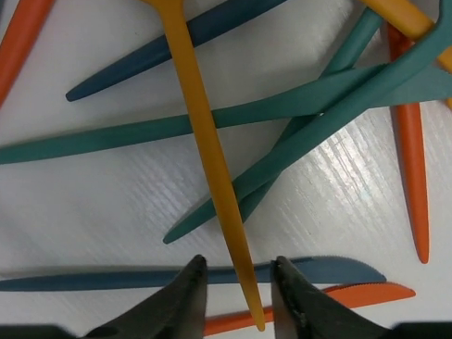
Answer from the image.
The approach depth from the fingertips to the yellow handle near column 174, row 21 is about 4 cm.
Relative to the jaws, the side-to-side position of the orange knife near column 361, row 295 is 6 cm to the right.
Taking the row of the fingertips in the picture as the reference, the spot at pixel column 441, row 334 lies below it.
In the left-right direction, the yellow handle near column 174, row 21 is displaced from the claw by 2 cm to the left.
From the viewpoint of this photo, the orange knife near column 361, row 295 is 18 cm away.
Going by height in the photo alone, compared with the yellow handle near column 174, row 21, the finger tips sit lower.
